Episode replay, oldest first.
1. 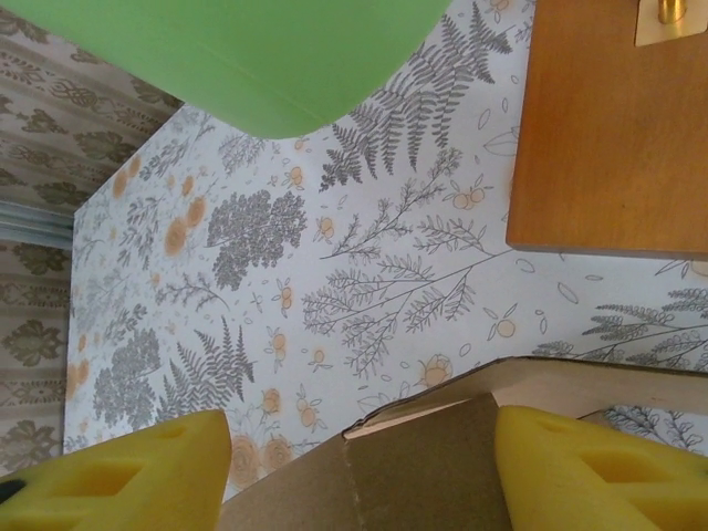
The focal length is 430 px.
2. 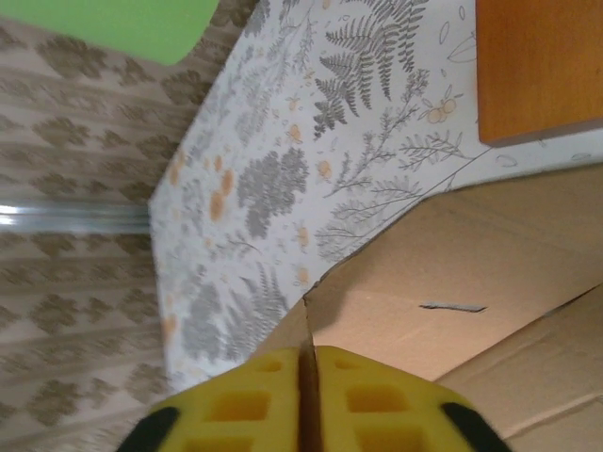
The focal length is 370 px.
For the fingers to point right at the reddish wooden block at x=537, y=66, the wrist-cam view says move up.
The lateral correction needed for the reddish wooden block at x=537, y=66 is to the right.
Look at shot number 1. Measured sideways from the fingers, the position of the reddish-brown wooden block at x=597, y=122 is 110 mm right.
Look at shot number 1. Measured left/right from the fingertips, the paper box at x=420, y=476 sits 14 mm right.
